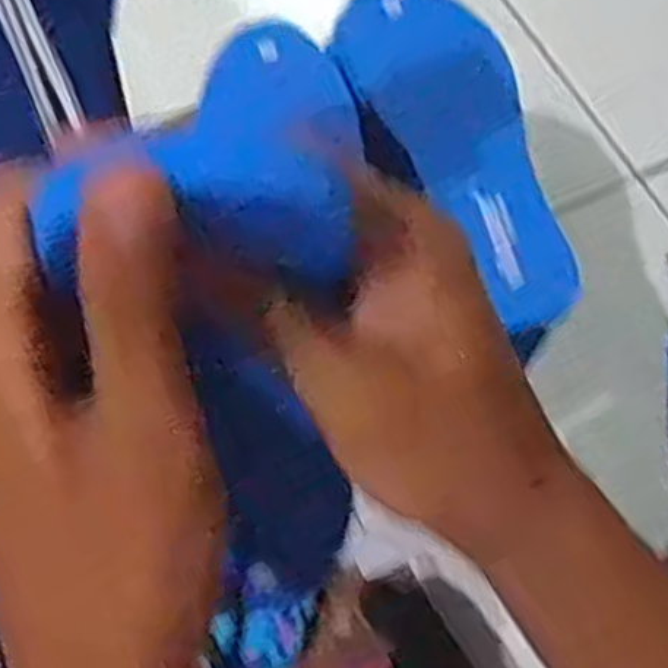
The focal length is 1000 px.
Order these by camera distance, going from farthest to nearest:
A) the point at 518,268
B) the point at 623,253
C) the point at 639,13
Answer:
the point at 639,13 → the point at 623,253 → the point at 518,268

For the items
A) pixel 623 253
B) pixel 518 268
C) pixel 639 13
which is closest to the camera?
pixel 518 268

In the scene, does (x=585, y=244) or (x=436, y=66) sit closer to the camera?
(x=436, y=66)

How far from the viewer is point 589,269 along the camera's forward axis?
2.814 ft

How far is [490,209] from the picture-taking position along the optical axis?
22.44 inches

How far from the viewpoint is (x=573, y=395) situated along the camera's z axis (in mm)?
875

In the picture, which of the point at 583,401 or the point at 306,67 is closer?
the point at 306,67

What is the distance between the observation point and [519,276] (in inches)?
22.26

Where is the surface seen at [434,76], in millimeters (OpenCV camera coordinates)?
(59, -152, 593)

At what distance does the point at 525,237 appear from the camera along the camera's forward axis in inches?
22.40

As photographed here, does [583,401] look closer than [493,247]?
No

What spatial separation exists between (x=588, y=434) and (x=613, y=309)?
110mm

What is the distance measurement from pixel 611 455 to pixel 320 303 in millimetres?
673

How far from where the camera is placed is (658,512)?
0.859 meters

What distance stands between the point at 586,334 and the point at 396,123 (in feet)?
1.161

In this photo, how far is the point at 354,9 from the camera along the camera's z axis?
61.3cm

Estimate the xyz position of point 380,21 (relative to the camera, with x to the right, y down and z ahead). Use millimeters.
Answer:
(28, -190, 608)

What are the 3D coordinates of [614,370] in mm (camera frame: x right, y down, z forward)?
(234, 30, 858)

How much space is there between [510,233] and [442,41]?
5.00 inches

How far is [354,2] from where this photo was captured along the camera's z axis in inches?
24.30

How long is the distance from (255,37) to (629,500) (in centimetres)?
50.8

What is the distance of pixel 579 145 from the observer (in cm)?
86.1

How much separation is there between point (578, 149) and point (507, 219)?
1.058ft
